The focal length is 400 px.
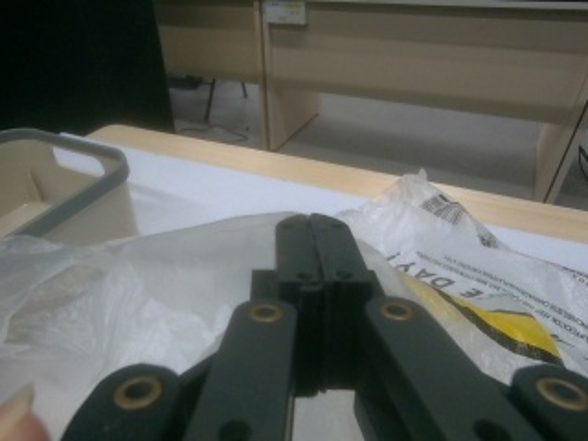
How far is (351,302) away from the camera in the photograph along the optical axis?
8.0 centimetres

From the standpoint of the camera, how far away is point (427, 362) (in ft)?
0.192

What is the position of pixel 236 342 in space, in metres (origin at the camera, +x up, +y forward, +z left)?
(-0.019, 0.063, 0.009)

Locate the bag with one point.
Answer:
(67, 285)

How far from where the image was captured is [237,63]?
5.872 feet

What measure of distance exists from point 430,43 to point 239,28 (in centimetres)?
78.1

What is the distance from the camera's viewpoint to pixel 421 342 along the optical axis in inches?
2.47

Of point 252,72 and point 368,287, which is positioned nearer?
point 368,287

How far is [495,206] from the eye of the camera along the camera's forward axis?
470mm

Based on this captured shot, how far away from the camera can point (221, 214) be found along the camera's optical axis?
1.439 feet

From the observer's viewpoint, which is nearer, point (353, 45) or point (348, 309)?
point (348, 309)

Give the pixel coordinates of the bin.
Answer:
(67, 151)

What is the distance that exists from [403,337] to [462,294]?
29.7 cm

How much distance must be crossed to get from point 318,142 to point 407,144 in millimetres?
452

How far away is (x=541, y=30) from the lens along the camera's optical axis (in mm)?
1298

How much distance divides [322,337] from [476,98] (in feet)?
5.334

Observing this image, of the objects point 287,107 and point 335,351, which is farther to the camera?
point 287,107

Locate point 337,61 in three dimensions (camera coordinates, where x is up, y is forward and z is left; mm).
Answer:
(640, 1617, -172)

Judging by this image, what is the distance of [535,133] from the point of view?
7.198ft
